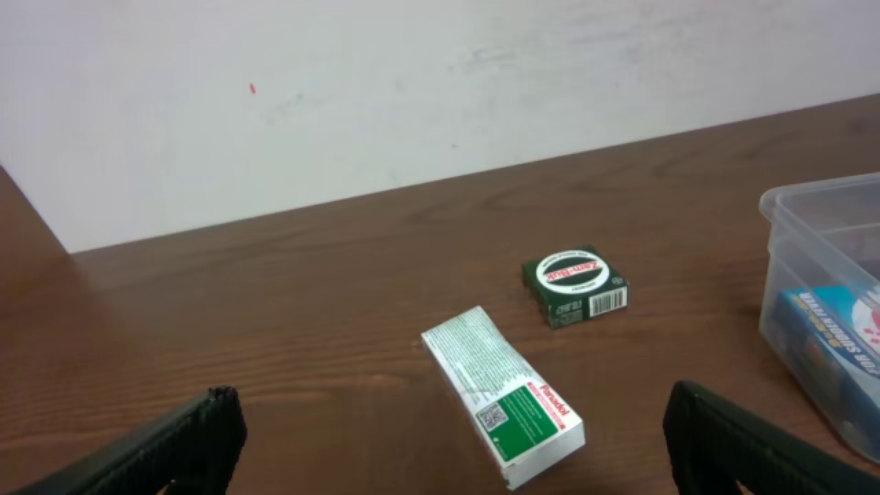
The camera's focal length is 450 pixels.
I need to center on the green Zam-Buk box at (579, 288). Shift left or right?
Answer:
right
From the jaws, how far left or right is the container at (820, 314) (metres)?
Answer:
right: 0.208
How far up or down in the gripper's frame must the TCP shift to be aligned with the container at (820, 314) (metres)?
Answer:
down: 0.067
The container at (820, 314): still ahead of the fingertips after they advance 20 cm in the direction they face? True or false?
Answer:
false
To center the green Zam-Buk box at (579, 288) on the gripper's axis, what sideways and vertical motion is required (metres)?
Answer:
right: 0.103, then down: 0.102
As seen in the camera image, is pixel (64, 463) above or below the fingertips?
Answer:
below
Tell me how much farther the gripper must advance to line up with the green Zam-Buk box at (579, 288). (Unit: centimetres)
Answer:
21.7
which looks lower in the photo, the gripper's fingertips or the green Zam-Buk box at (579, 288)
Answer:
the gripper's fingertips
